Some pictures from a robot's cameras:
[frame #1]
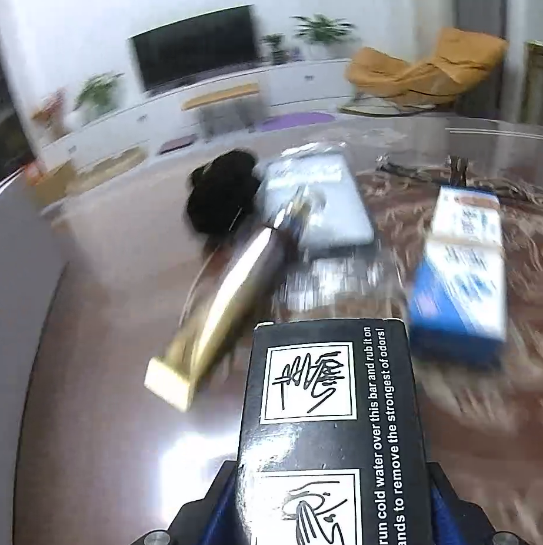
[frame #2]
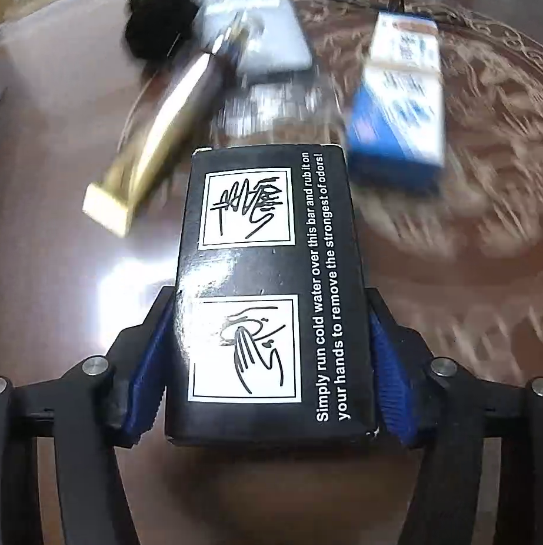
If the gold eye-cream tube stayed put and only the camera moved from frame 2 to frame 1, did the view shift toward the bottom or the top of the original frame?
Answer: The top
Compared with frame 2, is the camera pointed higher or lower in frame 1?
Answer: Higher
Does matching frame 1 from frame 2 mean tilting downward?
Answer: No
